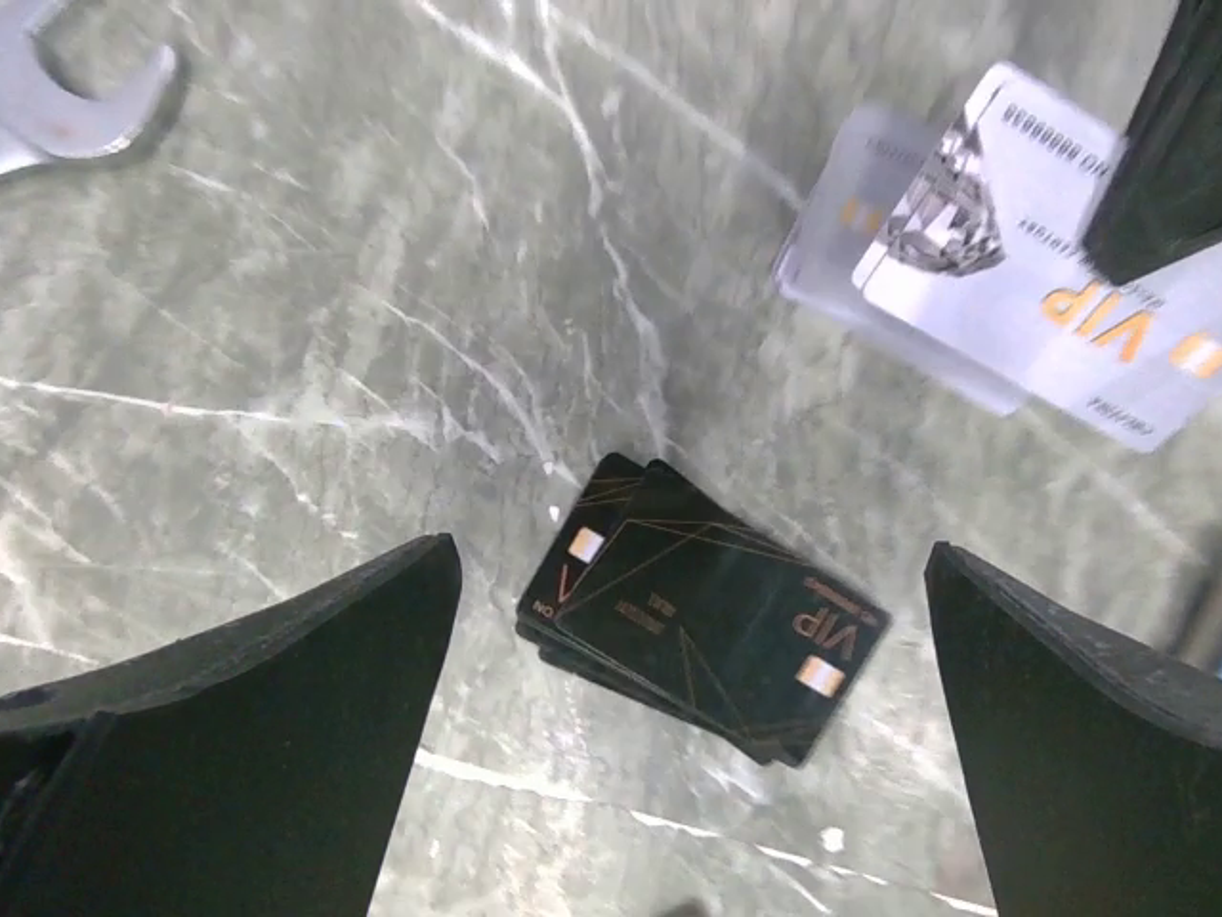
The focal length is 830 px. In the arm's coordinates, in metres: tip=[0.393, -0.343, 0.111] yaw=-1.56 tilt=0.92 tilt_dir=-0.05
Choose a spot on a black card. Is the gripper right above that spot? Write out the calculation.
Black card: pixel (734, 629)
Going straight down, the gripper lands at: (677, 534)
Gap right in the picture ≈ 0.017 m
Gap up in the picture ≈ -0.028 m
Picture right, in the arm's axes = (cos(yaw), sin(yaw)) = (cos(-1.56), sin(-1.56)) = (0.011, -1.000)
Picture up, in the arm's axes = (-sin(yaw), cos(yaw)) = (1.000, 0.011)
Move = gap right × picture right + gap up × picture up = 0.017 × (0.011, -1.000) + (-0.028) × (1.000, 0.011) = (-0.028, -0.017) m
Target = tip + move = (0.393, -0.343) + (-0.028, -0.017) = (0.365, -0.360) m
Length of the move = √((-0.028)² + (-0.017)²) = 0.033 m
Lined up (within 0.02 m)? 0.033 ≥ 0.02, so no
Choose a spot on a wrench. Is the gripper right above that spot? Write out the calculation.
Wrench: pixel (14, 125)
Going straight down, the gripper lands at: (677, 534)
Gap right in the picture ≈ -0.178 m
Gap up in the picture ≈ 0.107 m
Picture right, in the arm's axes = (cos(yaw), sin(yaw)) = (cos(-1.56), sin(-1.56)) = (0.011, -1.000)
Picture up, in the arm's axes = (-sin(yaw), cos(yaw)) = (1.000, 0.011)
Move = gap right × picture right + gap up × picture up = -0.178 × (0.011, -1.000) + 0.107 × (1.000, 0.011) = (0.105, 0.179) m
Target = tip + move = (0.393, -0.343) + (0.105, 0.179) = (0.498, -0.164) m
Length of the move = √(0.105² + 0.179²) = 0.208 m
Lined up (within 0.02 m)? 0.208 ≥ 0.02, so no
